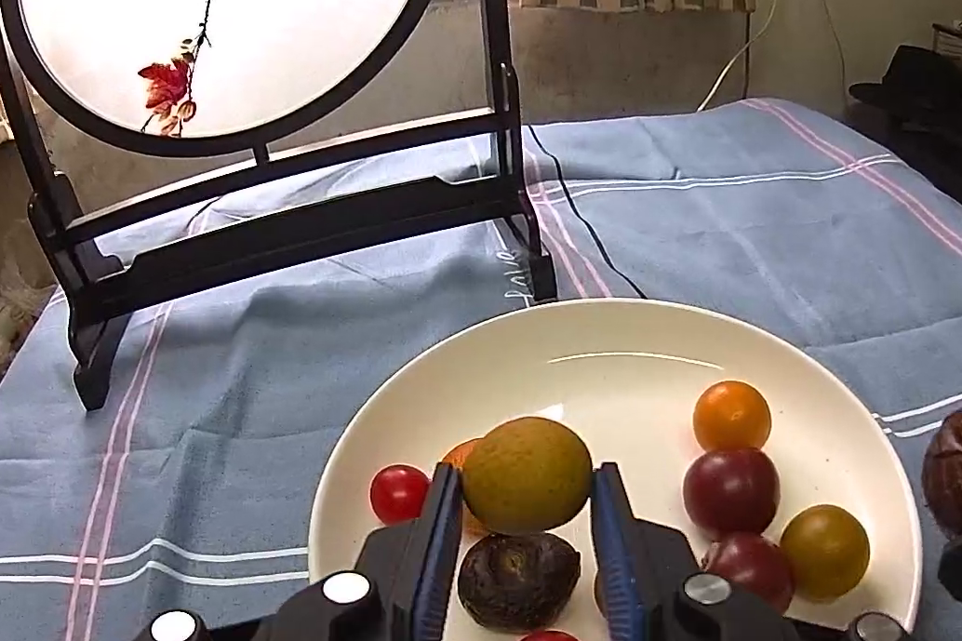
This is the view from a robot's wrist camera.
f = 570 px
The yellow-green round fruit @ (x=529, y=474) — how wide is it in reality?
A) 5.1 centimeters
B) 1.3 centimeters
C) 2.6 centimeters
C

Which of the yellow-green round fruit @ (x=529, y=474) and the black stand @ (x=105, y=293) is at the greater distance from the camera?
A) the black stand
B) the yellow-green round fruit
A

